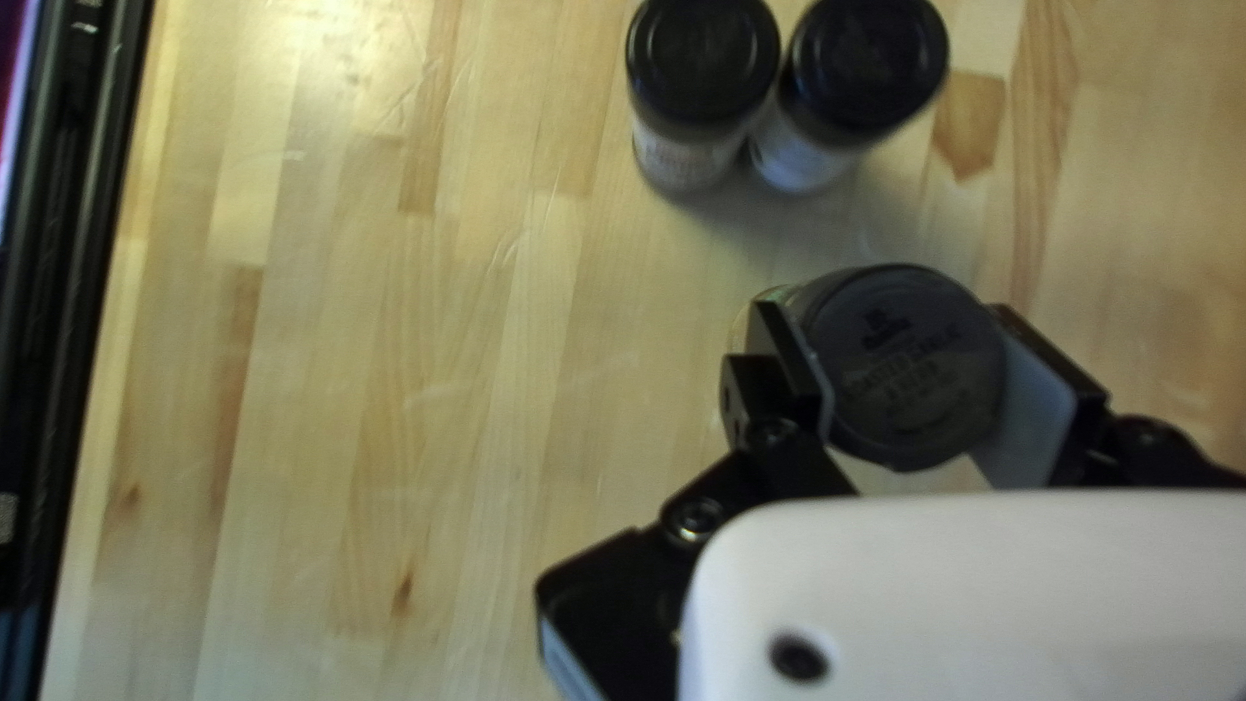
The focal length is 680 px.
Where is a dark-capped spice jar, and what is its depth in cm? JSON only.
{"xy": [902, 357], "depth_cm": 14.1}
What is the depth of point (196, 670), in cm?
31.5
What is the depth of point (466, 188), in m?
0.305
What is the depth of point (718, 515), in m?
0.110
